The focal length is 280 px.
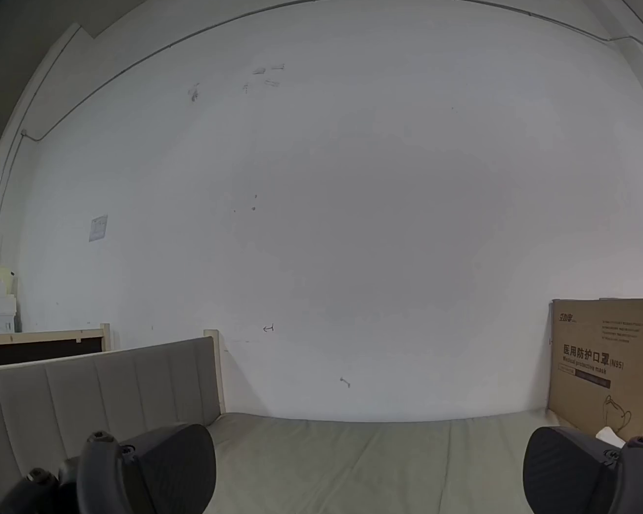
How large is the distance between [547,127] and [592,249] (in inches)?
26.94

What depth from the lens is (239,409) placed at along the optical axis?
114.7cm

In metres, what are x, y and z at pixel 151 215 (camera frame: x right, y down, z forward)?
(-1.002, -0.268, 1.458)

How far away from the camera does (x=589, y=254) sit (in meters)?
0.886

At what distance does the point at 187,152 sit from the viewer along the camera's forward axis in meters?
1.474

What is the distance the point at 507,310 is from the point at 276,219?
1.086 m

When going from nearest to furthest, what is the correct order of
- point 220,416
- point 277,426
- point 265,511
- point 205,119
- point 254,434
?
1. point 265,511
2. point 254,434
3. point 277,426
4. point 220,416
5. point 205,119

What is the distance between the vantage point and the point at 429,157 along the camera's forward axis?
114.3cm

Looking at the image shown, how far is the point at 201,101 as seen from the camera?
60.64 inches

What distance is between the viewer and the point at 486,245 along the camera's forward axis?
3.351 feet

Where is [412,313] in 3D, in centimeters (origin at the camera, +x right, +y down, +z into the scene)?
(36.1, 22.3, 104.9)

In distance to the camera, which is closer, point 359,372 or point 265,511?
point 265,511

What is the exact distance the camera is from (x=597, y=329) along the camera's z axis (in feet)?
1.925

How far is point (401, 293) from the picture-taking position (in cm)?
107.3

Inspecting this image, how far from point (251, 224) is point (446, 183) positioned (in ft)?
2.918

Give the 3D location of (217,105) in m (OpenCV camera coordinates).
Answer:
(-0.657, -0.921, 1.493)

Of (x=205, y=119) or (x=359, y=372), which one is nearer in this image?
(x=359, y=372)

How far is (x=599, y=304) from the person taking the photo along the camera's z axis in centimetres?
59.2

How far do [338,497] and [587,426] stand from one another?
0.895 metres

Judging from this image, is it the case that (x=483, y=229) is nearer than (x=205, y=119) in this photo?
Yes

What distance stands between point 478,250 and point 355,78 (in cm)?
109.3

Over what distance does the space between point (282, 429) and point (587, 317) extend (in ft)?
4.088

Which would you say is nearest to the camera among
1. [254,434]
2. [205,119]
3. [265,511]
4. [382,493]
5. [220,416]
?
[265,511]
